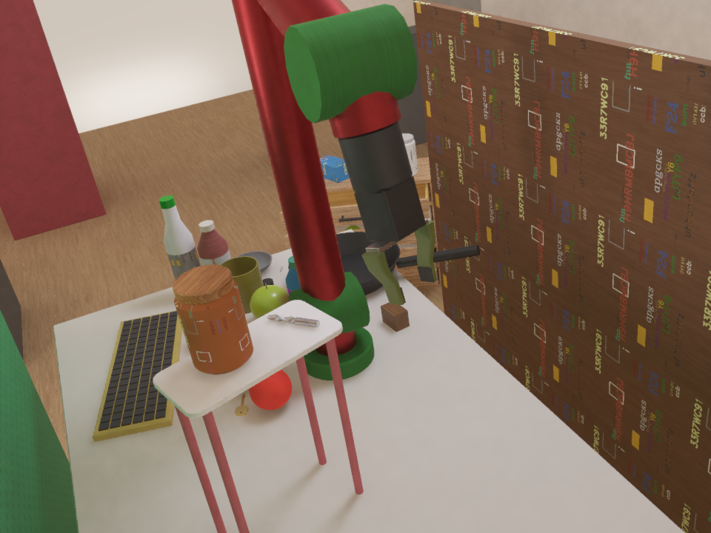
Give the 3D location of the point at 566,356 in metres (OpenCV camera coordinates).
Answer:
(0.428, 0.183, 1.491)

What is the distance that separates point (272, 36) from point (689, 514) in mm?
1057

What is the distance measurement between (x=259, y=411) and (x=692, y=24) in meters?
3.325

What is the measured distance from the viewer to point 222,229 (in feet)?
11.830

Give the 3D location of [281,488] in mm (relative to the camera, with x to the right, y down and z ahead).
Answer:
(-108, 322, 1066)

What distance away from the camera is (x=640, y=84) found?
3.477ft

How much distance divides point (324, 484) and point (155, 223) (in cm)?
294.2

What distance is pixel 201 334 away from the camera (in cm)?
82.1

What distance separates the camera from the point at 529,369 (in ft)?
5.427

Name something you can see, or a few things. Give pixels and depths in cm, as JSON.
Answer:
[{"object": "keyboard", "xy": [135, 375], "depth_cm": 133.7}, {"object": "jar", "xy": [212, 319], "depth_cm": 81.3}]

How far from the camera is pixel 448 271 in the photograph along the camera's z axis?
1.901 meters

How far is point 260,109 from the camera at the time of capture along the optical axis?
1110 mm

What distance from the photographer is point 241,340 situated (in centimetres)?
84.7

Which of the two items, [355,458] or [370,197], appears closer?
[370,197]

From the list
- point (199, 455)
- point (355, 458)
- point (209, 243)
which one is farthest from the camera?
point (209, 243)

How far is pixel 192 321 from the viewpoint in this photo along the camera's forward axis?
81.5 centimetres

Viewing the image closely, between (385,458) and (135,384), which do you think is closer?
(385,458)

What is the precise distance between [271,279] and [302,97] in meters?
0.831
